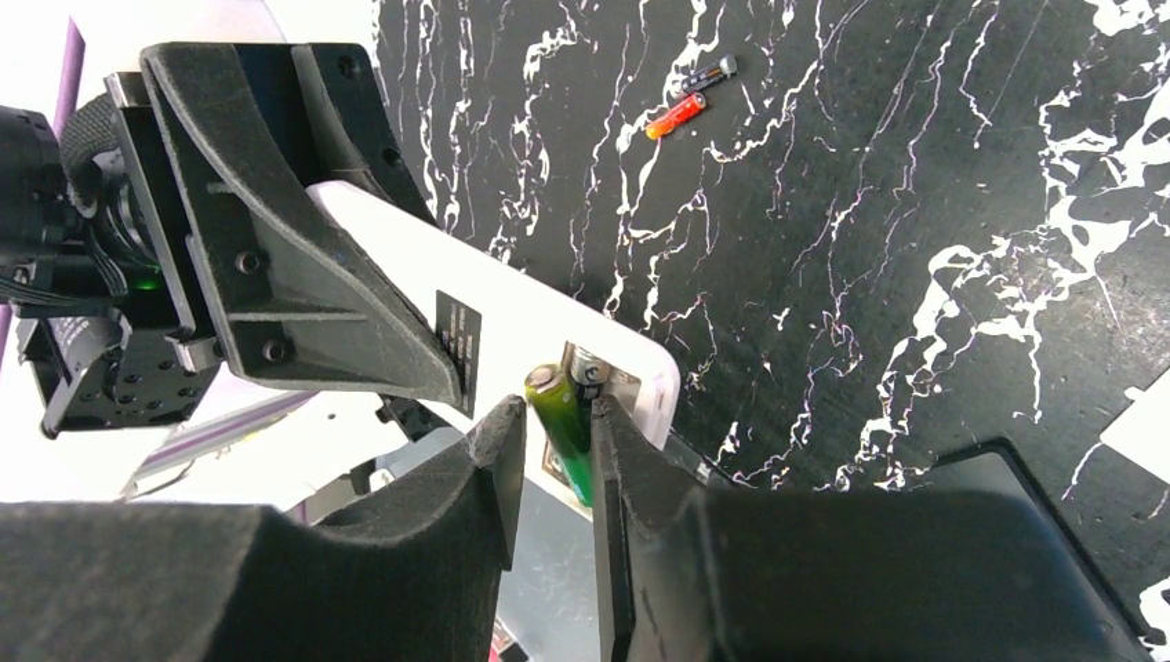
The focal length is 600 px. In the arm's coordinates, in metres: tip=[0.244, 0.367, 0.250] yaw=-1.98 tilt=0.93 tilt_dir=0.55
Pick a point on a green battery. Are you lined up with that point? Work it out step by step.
Green battery: at (549, 396)
Going straight down, the gripper lands at: (554, 407)
Gap right in the picture ≈ 0.002 m
Gap up in the picture ≈ 0.005 m
Picture right, in the arm's axes = (cos(yaw), sin(yaw)) = (cos(-1.98), sin(-1.98)) = (-0.398, -0.917)
Picture up, in the arm's axes = (-sin(yaw), cos(yaw)) = (0.917, -0.398)
Move = gap right × picture right + gap up × picture up = 0.002 × (-0.398, -0.917) + 0.005 × (0.917, -0.398) = (0.004, -0.004) m
New position = tip + move = (0.244, 0.367) + (0.004, -0.004) = (0.248, 0.363) m
Distance to move = √(0.004² + (-0.004)²) = 0.006 m
Lined up (within 0.02 m)? 0.006 < 0.02, so yes
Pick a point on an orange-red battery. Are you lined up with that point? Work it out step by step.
Orange-red battery: at (693, 104)
Going straight down, the gripper lands at: (554, 407)
Gap right in the picture ≈ -0.132 m, after correcting for the viewing angle (in raw pixels, the point is right of the landing spot)
Gap up in the picture ≈ 0.065 m
Picture right, in the arm's axes = (cos(yaw), sin(yaw)) = (cos(-1.98), sin(-1.98)) = (-0.398, -0.917)
Picture up, in the arm's axes = (-sin(yaw), cos(yaw)) = (0.917, -0.398)
Move = gap right × picture right + gap up × picture up = -0.132 × (-0.398, -0.917) + 0.065 × (0.917, -0.398) = (0.112, 0.095) m
New position = tip + move = (0.244, 0.367) + (0.112, 0.095) = (0.356, 0.462) m
Distance to move = √(0.112² + 0.095²) = 0.147 m
Lined up (within 0.02 m)? 0.147 ≥ 0.02, so no
